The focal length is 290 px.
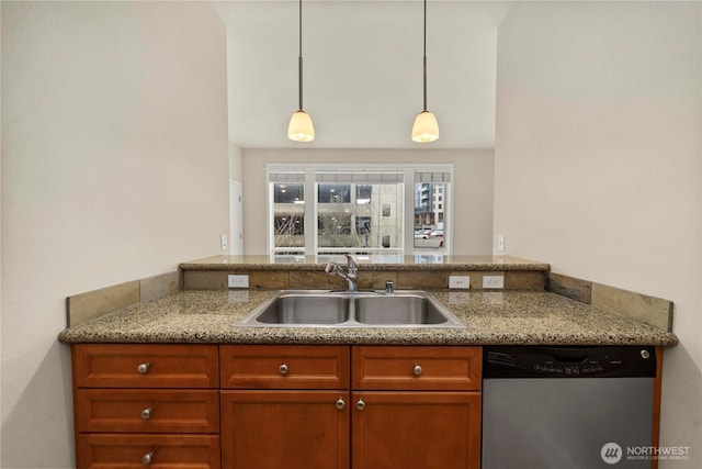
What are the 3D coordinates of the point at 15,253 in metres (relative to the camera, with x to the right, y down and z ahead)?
(-0.97, 0.05, 0.84)

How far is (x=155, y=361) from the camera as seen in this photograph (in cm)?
100

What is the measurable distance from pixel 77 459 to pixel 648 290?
2.06 meters

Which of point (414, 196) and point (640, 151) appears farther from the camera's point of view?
point (414, 196)

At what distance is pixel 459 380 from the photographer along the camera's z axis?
3.22 feet

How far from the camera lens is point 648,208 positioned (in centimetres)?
98

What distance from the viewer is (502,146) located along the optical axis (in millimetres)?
2010

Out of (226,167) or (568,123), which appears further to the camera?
(226,167)

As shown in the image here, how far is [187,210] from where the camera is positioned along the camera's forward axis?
5.41 feet

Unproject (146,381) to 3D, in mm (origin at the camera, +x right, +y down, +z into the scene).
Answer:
(-703, 505, 995)

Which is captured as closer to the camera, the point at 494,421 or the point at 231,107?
the point at 494,421

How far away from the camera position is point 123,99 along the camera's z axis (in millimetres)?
1184

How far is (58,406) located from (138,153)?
979 mm

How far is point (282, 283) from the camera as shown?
64.0 inches

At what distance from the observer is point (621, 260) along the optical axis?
1090mm

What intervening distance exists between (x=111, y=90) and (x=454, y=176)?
4867mm

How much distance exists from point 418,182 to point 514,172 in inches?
130

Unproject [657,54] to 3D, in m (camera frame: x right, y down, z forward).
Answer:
(1.02, -0.60, 0.96)

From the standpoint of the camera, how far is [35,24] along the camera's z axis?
35.1 inches

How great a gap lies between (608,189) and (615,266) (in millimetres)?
300

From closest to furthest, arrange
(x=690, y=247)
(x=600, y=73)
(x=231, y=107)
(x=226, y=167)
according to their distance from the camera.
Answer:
(x=690, y=247), (x=600, y=73), (x=226, y=167), (x=231, y=107)

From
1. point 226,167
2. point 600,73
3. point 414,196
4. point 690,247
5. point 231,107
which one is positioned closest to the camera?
point 690,247

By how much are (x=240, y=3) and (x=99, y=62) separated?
1.12 meters
